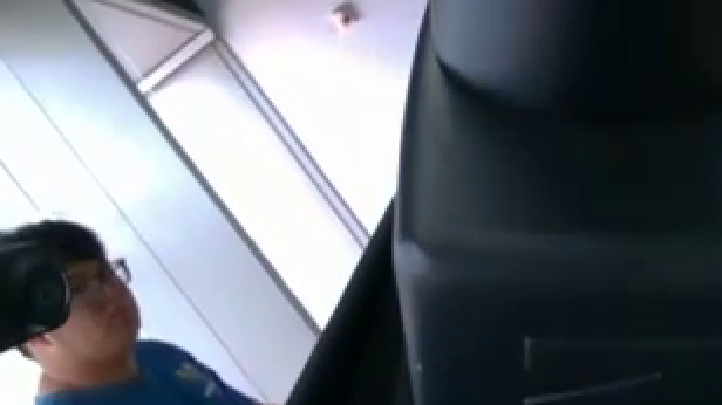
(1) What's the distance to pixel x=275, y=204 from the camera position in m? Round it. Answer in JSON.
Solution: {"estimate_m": 3.7}
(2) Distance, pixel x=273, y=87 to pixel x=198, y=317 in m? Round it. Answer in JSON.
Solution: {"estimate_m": 1.4}
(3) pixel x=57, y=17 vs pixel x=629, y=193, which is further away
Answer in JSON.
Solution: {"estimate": "pixel x=57, y=17"}
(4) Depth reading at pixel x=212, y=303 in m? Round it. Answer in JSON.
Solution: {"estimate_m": 2.7}
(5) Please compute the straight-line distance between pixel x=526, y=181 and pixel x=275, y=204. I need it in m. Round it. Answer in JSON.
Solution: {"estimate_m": 3.6}
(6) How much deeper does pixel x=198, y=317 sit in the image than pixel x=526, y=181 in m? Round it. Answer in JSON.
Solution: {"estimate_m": 2.6}
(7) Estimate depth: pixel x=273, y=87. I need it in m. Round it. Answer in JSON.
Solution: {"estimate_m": 3.7}
